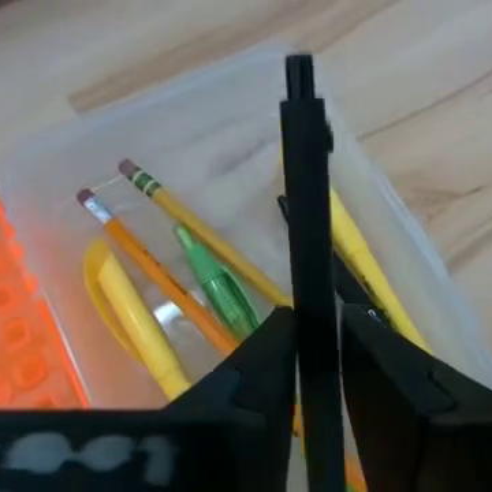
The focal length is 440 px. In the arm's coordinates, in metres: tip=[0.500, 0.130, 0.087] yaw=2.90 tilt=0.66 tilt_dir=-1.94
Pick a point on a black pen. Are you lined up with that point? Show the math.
Black pen: at (304, 260)
Where the gripper would land if lowered straight down: (322, 327)
Error right in the image ≈ -0.007 m
Error up in the image ≈ 0.012 m
Image right, in the arm's axes = (cos(yaw), sin(yaw)) = (cos(2.90), sin(2.90)) = (-0.971, 0.239)
Image up, in the arm's axes = (-sin(yaw), cos(yaw)) = (-0.239, -0.971)
Move = error right · image right + error up · image up = -0.007 · (-0.971, 0.239) + 0.012 · (-0.239, -0.971) = (0.004, -0.013) m
New position = tip + move = (0.500, 0.130) + (0.004, -0.013) = (0.504, 0.117) m
Length of the move = √(0.004² + (-0.013)²) = 0.014 m
Lined up (within 0.02 m)? 0.014 < 0.02, so yes
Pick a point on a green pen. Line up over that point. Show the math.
Green pen: at (216, 284)
Where the gripper would land if lowered straight down: (322, 327)
Error right in the image ≈ -0.030 m
Error up in the image ≈ 0.027 m
Image right, in the arm's axes = (cos(yaw), sin(yaw)) = (cos(2.90), sin(2.90)) = (-0.971, 0.239)
Image up, in the arm's axes = (-sin(yaw), cos(yaw)) = (-0.239, -0.971)
Move = error right · image right + error up · image up = -0.030 · (-0.971, 0.239) + 0.027 · (-0.239, -0.971) = (0.023, -0.033) m
New position = tip + move = (0.500, 0.130) + (0.023, -0.033) = (0.523, 0.097) m
Length of the move = √(0.023² + (-0.033)²) = 0.040 m
Lined up already (within 0.02 m)? 0.040 ≥ 0.02, so no
